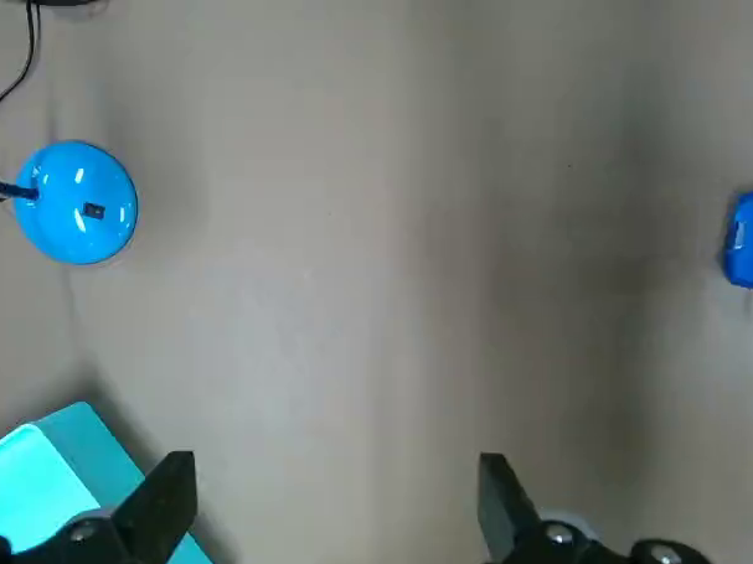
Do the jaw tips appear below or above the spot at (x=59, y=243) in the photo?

Below.

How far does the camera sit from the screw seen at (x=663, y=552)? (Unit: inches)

3.5in.

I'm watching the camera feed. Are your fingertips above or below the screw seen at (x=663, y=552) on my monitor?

Above.

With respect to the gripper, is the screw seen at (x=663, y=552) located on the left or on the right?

Right.

